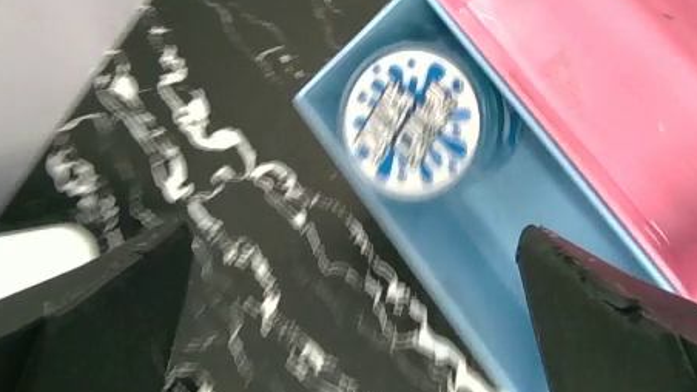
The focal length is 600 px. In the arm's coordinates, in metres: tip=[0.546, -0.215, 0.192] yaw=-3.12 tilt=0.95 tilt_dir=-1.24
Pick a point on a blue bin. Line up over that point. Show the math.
Blue bin: pixel (503, 206)
Where the gripper would land: (487, 208)
Gap right in the image ≈ 0.008 m
Gap up in the image ≈ 0.001 m
Image right, in the arm's axes = (cos(yaw), sin(yaw)) = (cos(-3.12), sin(-3.12)) = (-1.000, -0.022)
Image up, in the arm's axes = (-sin(yaw), cos(yaw)) = (0.022, -1.000)
Move = gap right × image right + gap up × image up = 0.008 × (-1.000, -0.022) + 0.001 × (0.022, -1.000) = (-0.008, -0.001) m
Goal = tip + move = (0.546, -0.215) + (-0.008, -0.001) = (0.538, -0.216) m
Distance to move = √((-0.008)² + (-0.001)²) = 0.008 m
Lined up already (within 0.02 m)? 0.008 < 0.02, so yes
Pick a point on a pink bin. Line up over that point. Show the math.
Pink bin: pixel (640, 96)
Where the gripper would land: (487, 208)
Gap right in the image ≈ 0.070 m
Gap up in the image ≈ 0.052 m
Image right, in the arm's axes = (cos(yaw), sin(yaw)) = (cos(-3.12), sin(-3.12)) = (-1.000, -0.022)
Image up, in the arm's axes = (-sin(yaw), cos(yaw)) = (0.022, -1.000)
Move = gap right × image right + gap up × image up = 0.070 × (-1.000, -0.022) + 0.052 × (0.022, -1.000) = (-0.069, -0.054) m
Goal = tip + move = (0.546, -0.215) + (-0.069, -0.054) = (0.477, -0.269) m
Distance to move = √((-0.069)² + (-0.054)²) = 0.088 m
Lined up already (within 0.02 m)? 0.088 ≥ 0.02, so no
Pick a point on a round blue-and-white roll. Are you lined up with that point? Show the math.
Round blue-and-white roll: pixel (410, 122)
Where the gripper would land: (487, 208)
Gap right in the image ≈ -0.016 m
Gap up in the image ≈ 0.036 m
Image right, in the arm's axes = (cos(yaw), sin(yaw)) = (cos(-3.12), sin(-3.12)) = (-1.000, -0.022)
Image up, in the arm's axes = (-sin(yaw), cos(yaw)) = (0.022, -1.000)
Move = gap right × image right + gap up × image up = -0.016 × (-1.000, -0.022) + 0.036 × (0.022, -1.000) = (0.017, -0.036) m
Goal = tip + move = (0.546, -0.215) + (0.017, -0.036) = (0.563, -0.251) m
Distance to move = √(0.017² + (-0.036)²) = 0.040 m
Lined up (within 0.02 m)? 0.040 ≥ 0.02, so no
